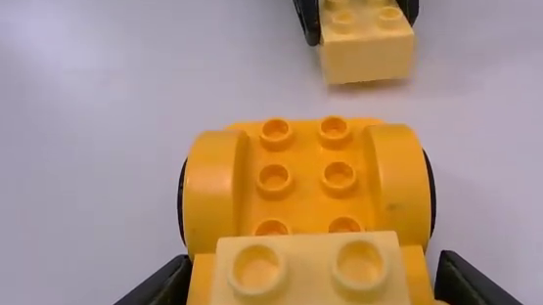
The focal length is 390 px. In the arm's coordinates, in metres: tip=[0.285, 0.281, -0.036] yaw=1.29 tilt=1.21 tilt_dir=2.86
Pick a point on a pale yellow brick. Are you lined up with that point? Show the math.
Pale yellow brick: pixel (310, 301)
Spot straight below the gripper: (317, 276)
Error right in the image ≈ 0.000 m
Error up in the image ≈ -0.017 m
Image right, in the arm's axes = (cos(yaw), sin(yaw)) = (cos(1.29), sin(1.29)) = (0.277, 0.961)
Image up, in the arm's axes = (-sin(yaw), cos(yaw)) = (-0.961, 0.277)
Move = error right × image right + error up × image up = 0.000 × (0.277, 0.961) + (-0.017) × (-0.961, 0.277) = (0.016, -0.005) m
Target = tip + move = (0.285, 0.281) + (0.016, -0.005) = (0.301, 0.276) m
Distance to move = √(0.016² + (-0.005)²) = 0.017 m
Lined up (within 0.02 m)? 0.017 < 0.02, so yes
